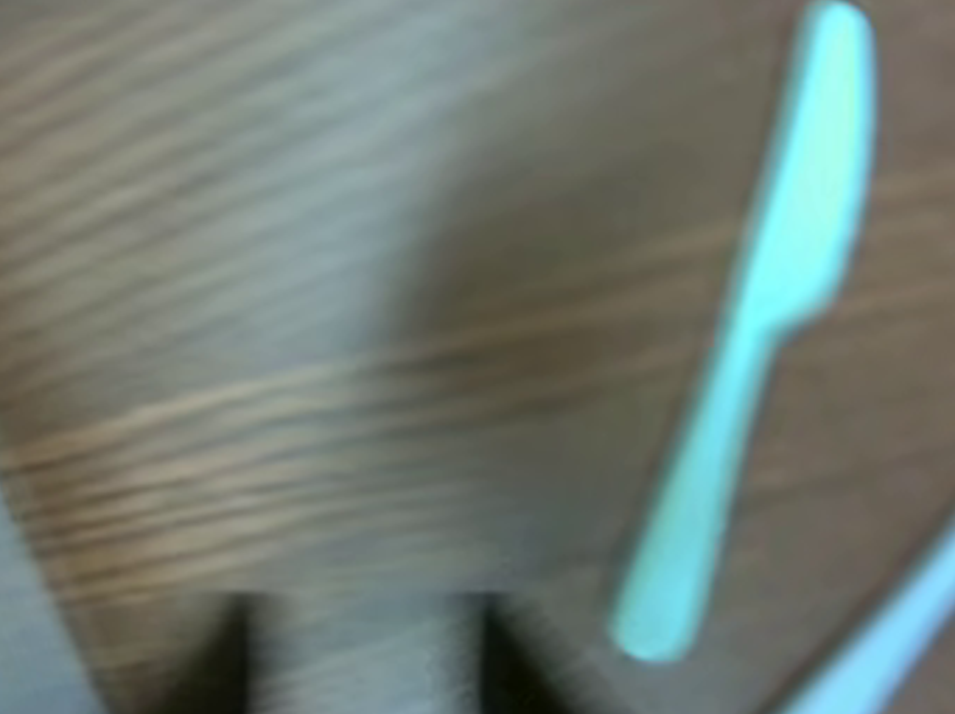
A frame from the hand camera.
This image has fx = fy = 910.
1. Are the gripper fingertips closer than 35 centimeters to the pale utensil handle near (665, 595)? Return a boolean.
True
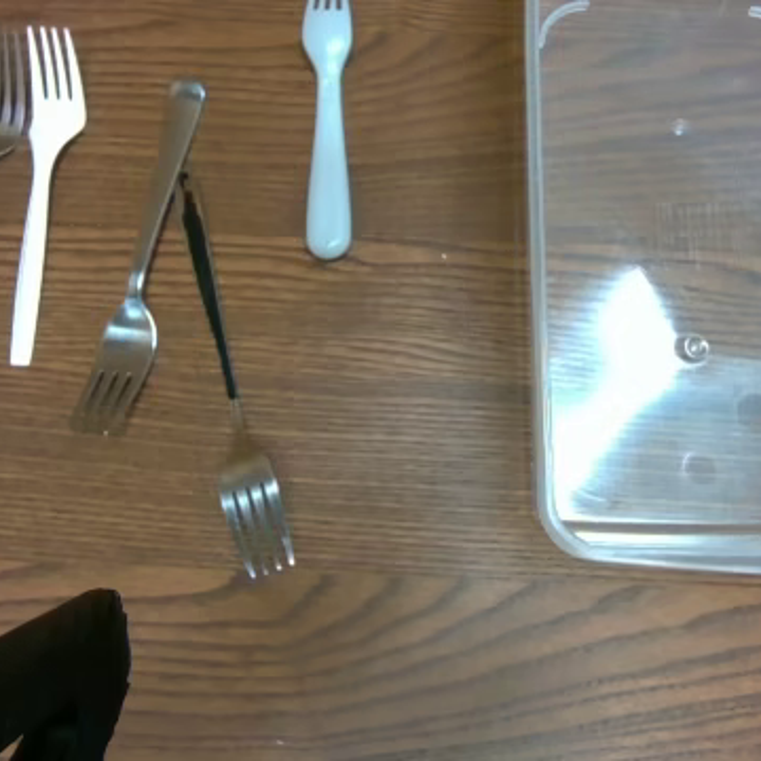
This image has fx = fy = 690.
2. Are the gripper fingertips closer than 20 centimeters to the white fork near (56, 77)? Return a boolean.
False
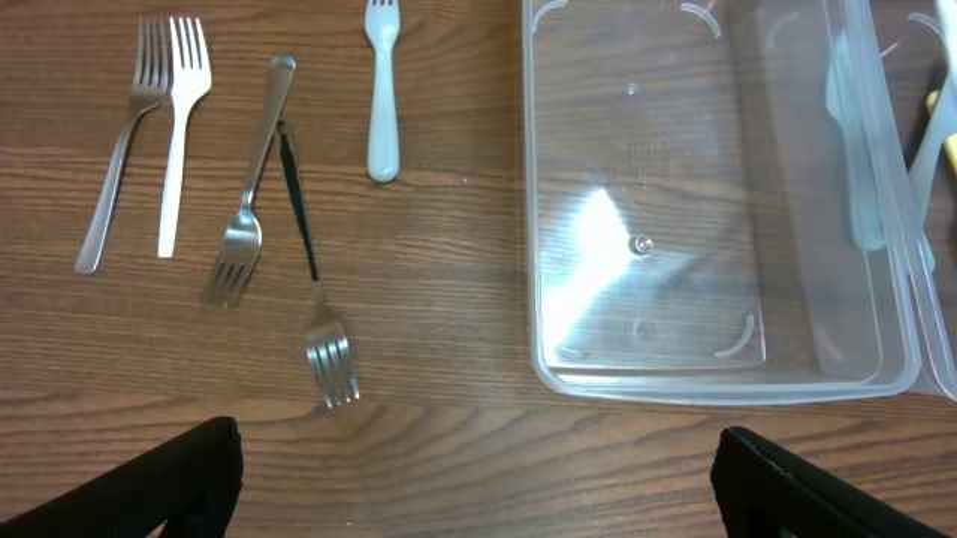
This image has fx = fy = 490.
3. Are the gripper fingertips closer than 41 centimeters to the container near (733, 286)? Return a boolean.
True
